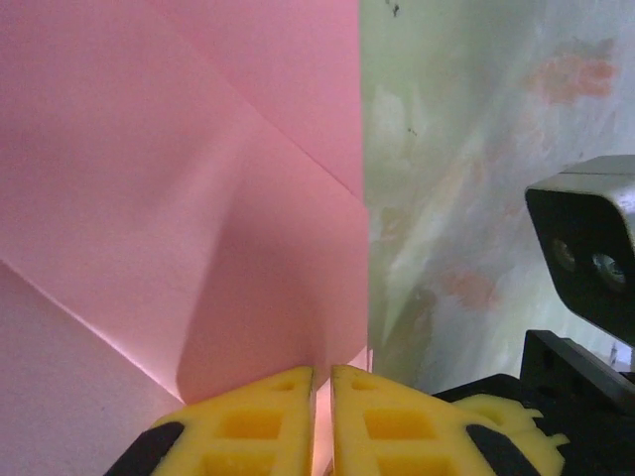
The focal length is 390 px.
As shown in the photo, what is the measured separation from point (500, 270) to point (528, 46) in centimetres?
8.8

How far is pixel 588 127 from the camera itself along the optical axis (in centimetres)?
21.5

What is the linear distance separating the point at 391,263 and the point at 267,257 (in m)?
0.044

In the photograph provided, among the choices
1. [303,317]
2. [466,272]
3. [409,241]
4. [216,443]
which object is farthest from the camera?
[466,272]

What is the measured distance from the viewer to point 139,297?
0.062m

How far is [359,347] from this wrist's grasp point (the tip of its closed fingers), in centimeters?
1.5

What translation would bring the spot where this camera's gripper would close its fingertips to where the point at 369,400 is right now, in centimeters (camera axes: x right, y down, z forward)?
(0.9, 0.0, -2.3)

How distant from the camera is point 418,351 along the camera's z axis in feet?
0.433

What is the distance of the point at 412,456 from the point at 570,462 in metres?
0.057

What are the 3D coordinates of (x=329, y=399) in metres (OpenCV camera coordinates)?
(0.003, 0.038, 0.091)

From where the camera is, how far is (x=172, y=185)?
0.202ft

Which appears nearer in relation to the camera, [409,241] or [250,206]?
[250,206]

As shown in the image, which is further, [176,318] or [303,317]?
[303,317]

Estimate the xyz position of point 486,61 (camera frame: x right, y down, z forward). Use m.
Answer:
(0.054, -0.056, 0.122)

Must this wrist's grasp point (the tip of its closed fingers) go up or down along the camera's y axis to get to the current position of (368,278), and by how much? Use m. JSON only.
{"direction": "up", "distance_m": 0.019}

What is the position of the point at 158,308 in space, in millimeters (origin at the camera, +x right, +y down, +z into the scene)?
(-26, 12, 64)

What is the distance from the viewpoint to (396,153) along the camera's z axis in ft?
0.329

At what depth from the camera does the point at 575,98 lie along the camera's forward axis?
0.190 m

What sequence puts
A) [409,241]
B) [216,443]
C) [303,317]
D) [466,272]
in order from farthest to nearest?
[466,272] → [409,241] → [303,317] → [216,443]

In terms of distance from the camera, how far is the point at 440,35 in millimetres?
102

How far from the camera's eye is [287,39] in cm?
7.1

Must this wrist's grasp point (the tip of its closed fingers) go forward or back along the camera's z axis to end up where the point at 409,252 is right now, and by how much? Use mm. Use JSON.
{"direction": "forward", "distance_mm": 20}

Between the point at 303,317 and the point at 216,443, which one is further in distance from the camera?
the point at 303,317

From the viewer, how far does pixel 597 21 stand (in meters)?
0.186

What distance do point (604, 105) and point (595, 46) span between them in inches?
1.98

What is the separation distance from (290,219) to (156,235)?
0.090ft
